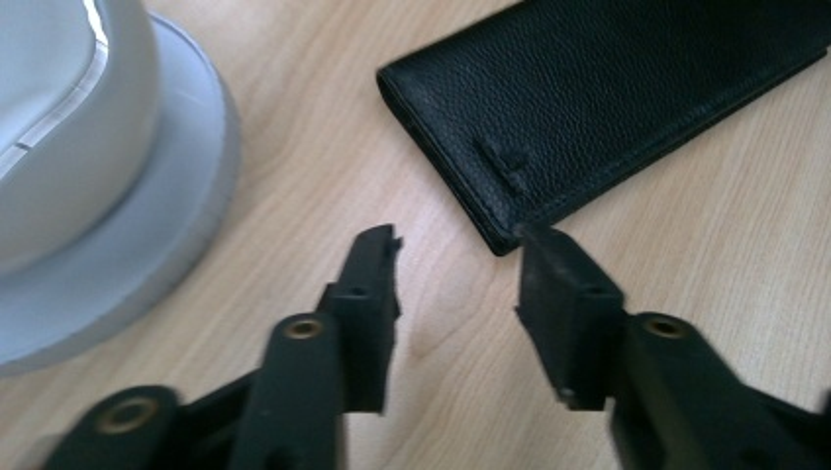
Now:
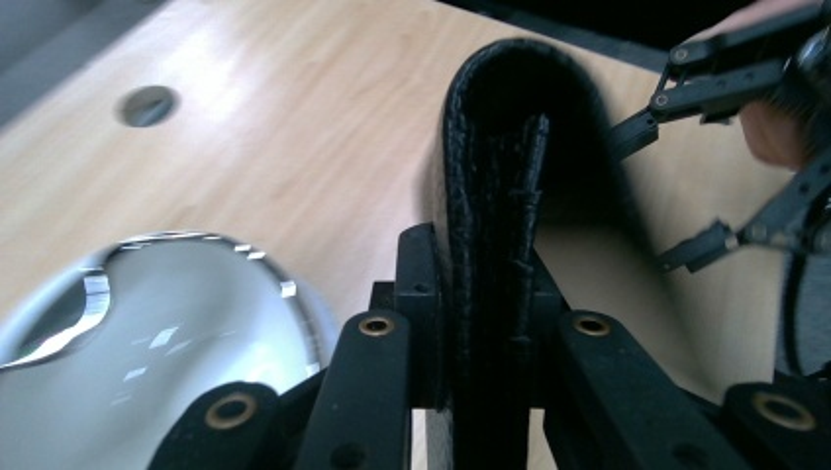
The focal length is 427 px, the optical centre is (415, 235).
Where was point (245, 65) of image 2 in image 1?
out of view
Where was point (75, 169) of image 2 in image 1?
out of view
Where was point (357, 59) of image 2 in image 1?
out of view
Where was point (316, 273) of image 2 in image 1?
[215, 37]
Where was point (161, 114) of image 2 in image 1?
out of view
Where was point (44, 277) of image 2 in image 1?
out of view
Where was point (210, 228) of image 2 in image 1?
out of view
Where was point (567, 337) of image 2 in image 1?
on the gripper
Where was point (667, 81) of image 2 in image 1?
moved
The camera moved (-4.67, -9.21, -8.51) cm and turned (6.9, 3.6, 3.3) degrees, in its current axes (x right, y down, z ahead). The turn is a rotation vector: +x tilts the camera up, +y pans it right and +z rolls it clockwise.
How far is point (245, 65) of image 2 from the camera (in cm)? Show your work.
Same point in image 1: out of view, so can't triangulate
Estimated depth ~ 39.1 cm
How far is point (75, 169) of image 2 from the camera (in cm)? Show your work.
Same point in image 1: out of view, so can't triangulate
Estimated depth ~ 33.4 cm
